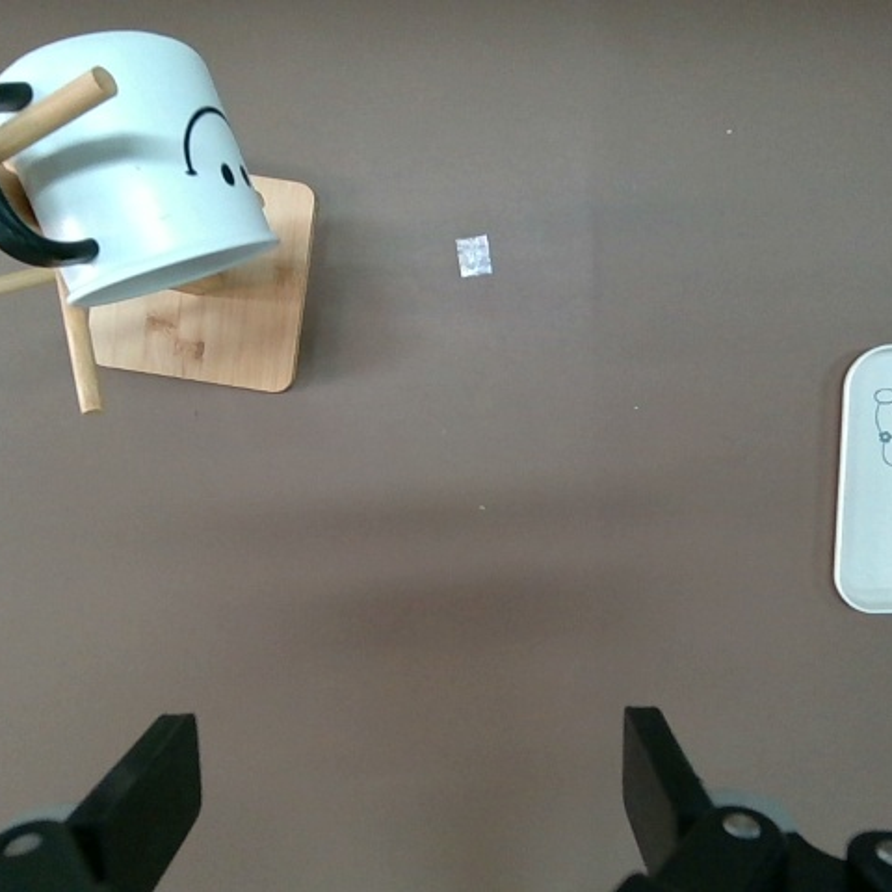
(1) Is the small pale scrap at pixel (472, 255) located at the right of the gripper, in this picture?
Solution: Yep
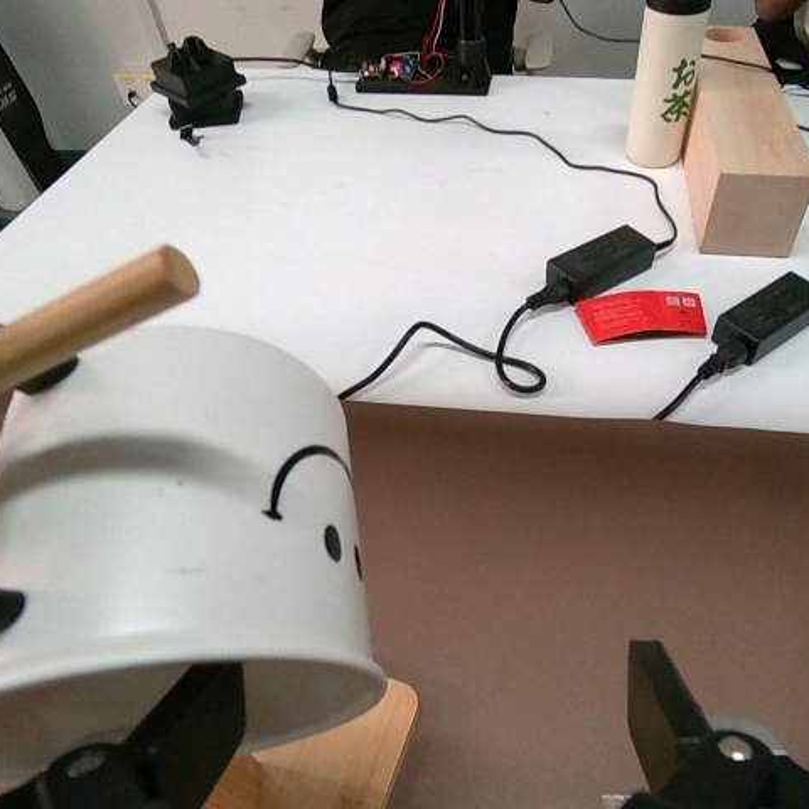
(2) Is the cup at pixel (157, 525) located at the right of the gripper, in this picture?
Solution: Nope
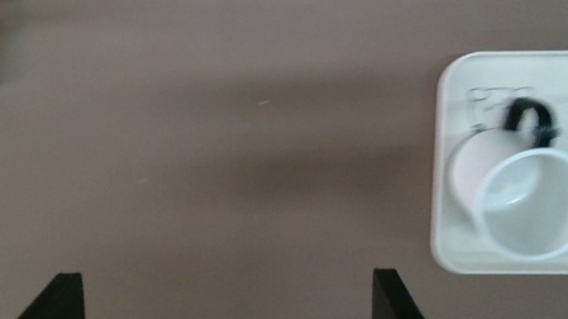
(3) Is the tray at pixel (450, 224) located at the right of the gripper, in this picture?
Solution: Yep
